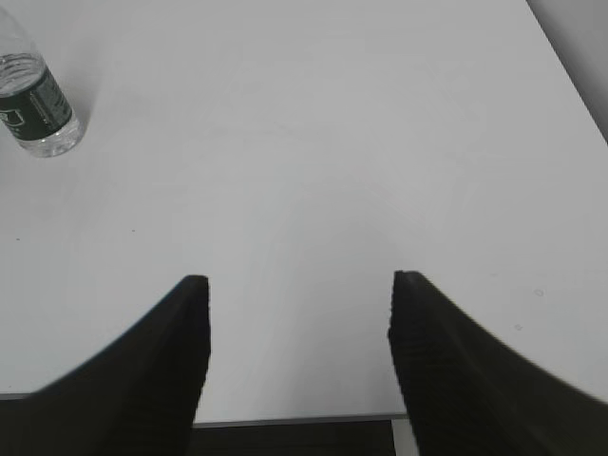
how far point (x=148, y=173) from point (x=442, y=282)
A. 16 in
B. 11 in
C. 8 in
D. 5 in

B

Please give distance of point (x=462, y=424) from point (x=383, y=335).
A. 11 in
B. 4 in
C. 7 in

A

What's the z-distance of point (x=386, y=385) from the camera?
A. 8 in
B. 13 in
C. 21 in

B

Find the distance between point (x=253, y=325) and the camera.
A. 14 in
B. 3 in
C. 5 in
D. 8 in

A

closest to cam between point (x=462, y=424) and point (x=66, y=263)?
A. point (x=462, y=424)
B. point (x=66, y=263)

A

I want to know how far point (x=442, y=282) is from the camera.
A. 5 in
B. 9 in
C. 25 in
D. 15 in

D

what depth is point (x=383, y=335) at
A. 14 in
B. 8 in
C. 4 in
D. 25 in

A

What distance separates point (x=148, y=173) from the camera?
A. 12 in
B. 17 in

B

